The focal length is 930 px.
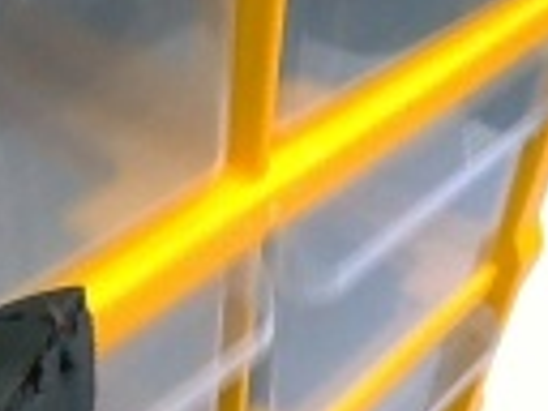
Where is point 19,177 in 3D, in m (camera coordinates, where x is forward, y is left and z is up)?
(0.115, 0.031, 0.003)

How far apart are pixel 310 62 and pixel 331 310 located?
0.070 metres

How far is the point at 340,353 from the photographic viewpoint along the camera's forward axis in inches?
8.84

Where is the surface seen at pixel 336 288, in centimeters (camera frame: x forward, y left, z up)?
(18.2, -1.2, -1.7)

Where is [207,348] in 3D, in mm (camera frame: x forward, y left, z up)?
(157, 11, -25)

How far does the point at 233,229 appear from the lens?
149 millimetres

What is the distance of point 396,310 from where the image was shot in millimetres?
242

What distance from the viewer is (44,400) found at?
0.083m

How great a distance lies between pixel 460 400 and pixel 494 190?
0.097 m

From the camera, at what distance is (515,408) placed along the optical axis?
0.398 meters

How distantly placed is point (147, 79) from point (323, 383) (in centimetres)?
11.7

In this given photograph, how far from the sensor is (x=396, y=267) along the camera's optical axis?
0.751 ft

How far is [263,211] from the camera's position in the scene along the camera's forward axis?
0.506 ft

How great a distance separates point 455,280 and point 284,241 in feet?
0.382

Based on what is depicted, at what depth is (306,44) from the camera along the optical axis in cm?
15.7

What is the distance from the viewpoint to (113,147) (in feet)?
0.415
